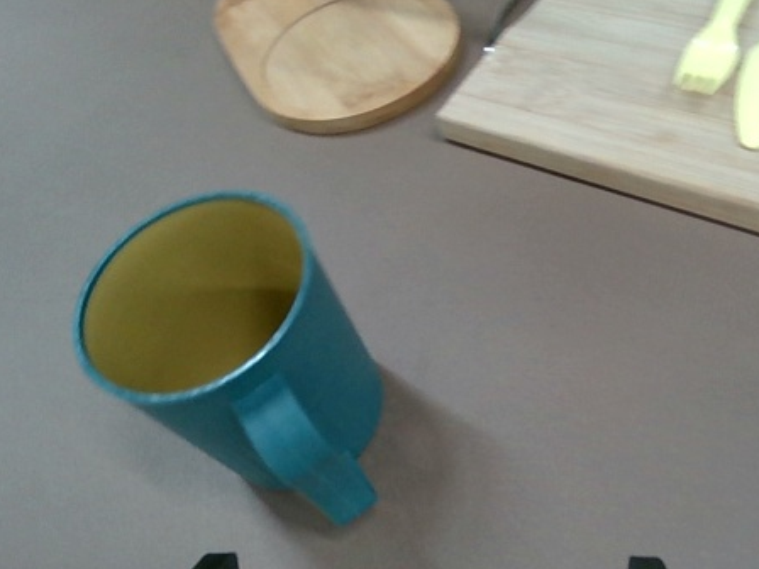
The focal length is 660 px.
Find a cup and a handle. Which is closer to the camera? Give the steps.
Cup: at (210, 320), depth ≈ 26.7 cm
Handle: at (302, 458), depth ≈ 20.0 cm
Depths: 20.0 < 26.7
Closer: handle
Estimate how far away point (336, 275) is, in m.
0.335
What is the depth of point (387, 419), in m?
0.287
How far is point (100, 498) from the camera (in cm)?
29.1
